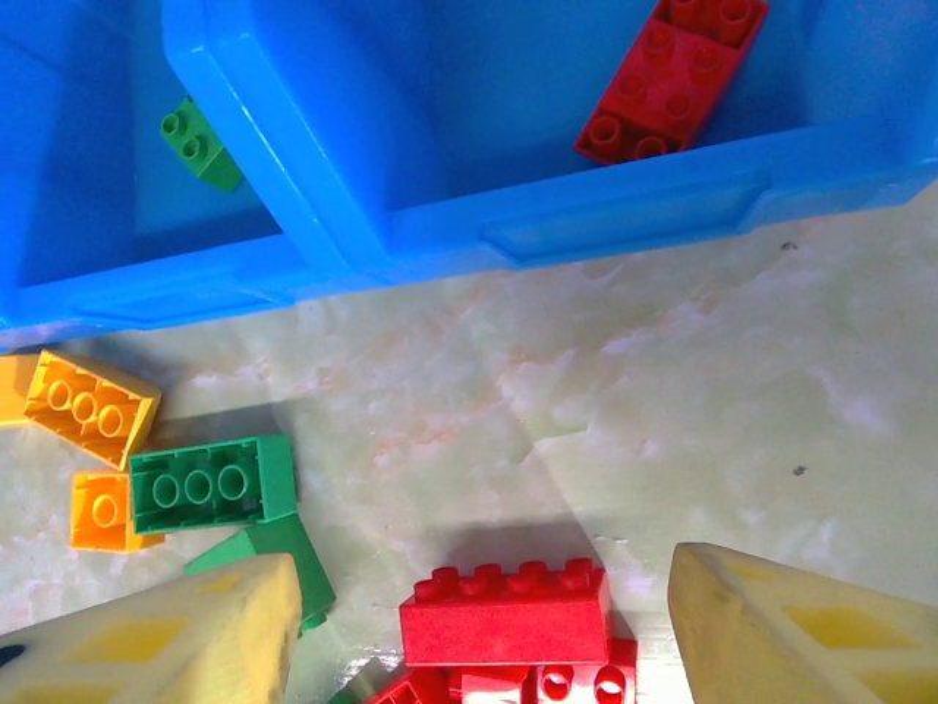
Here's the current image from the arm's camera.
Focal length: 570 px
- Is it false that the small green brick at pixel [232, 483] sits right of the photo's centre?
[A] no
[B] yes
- [B] yes
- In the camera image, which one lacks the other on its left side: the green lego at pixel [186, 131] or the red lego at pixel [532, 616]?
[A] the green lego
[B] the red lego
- [A] the green lego
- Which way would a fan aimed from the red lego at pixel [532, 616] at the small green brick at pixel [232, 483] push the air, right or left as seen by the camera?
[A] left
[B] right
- [A] left
